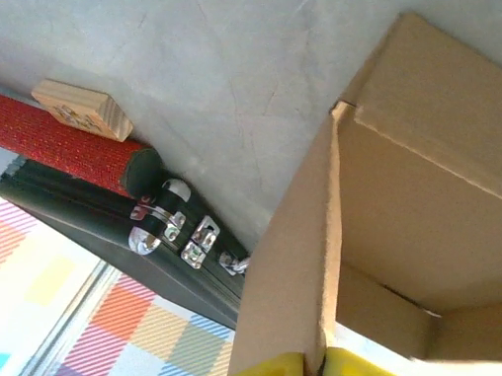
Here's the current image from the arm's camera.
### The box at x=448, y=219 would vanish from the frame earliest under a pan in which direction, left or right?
left

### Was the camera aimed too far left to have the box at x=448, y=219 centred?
yes

